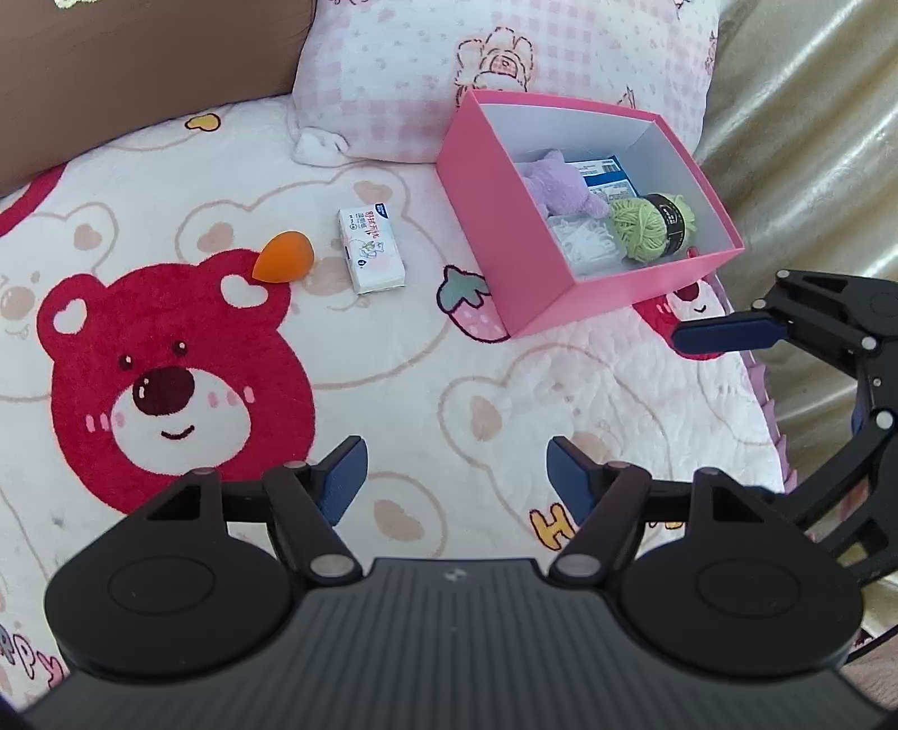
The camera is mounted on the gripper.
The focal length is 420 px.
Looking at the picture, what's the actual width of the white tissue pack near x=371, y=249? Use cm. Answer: 4.5 cm
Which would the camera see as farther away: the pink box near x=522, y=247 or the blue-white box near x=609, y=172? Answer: the blue-white box
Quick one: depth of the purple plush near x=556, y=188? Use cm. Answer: 39.9 cm
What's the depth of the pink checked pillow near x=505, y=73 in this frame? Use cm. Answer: 37.3 cm
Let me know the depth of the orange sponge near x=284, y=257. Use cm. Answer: 30.8 cm
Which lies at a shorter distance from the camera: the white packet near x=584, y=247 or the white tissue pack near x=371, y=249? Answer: the white tissue pack
